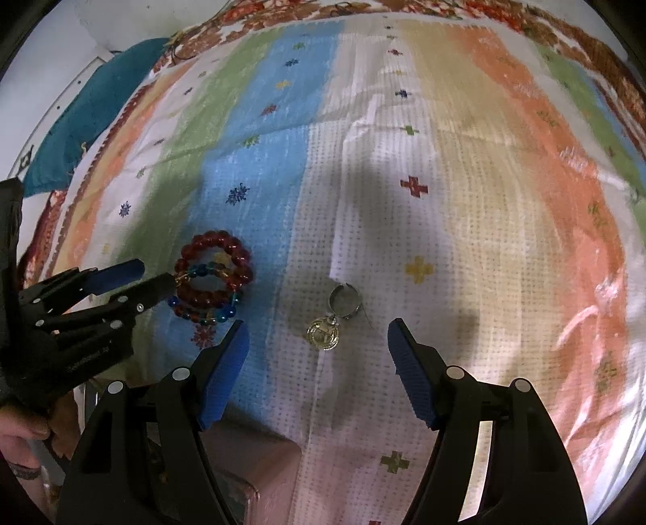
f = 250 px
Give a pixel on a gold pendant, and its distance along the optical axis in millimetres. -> (330,320), 142 mm
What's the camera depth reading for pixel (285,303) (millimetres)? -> about 153 mm
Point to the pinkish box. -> (250,465)
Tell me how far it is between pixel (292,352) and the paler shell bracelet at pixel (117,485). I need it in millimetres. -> not in view
